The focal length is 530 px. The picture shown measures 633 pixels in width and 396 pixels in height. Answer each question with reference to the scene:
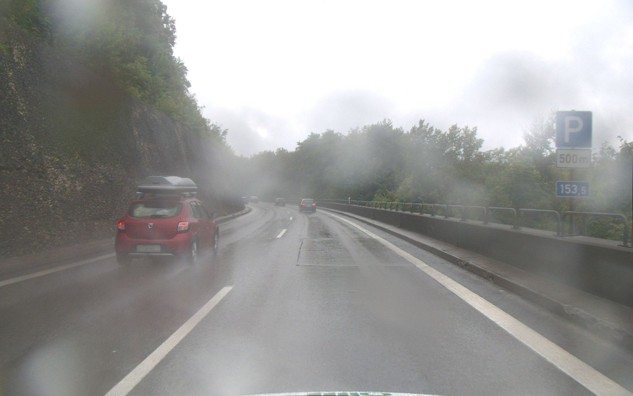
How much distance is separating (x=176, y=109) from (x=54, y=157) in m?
18.4

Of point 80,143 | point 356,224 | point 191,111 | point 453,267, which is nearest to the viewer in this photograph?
point 453,267

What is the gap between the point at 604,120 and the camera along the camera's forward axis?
28.9 feet

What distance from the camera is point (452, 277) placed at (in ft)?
34.0

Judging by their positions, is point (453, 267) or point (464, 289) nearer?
point (464, 289)

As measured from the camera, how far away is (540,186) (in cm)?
910

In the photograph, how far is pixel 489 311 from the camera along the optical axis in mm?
7240

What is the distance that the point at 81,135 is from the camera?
711 inches

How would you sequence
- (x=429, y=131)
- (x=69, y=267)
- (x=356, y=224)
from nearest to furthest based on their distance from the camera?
(x=69, y=267) < (x=356, y=224) < (x=429, y=131)

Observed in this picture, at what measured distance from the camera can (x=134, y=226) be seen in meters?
10.3

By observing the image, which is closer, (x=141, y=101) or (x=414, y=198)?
(x=141, y=101)

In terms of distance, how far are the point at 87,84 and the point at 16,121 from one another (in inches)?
256

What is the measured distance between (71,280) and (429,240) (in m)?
11.1

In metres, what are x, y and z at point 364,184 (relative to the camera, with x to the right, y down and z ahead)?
(5.60, -1.25, 70.31)

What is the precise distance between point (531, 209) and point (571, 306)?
102 inches

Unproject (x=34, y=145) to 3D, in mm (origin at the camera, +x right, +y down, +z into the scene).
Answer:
(-7978, -1309, 14802)

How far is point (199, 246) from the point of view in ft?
36.1

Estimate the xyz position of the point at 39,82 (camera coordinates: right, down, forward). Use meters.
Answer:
(-8.41, -3.17, 15.85)

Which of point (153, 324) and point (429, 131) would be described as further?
point (429, 131)

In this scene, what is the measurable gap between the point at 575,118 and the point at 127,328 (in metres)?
8.53

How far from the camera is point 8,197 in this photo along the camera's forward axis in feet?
41.2

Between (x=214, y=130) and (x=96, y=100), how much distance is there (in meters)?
41.0

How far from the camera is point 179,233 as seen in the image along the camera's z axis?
1060 centimetres
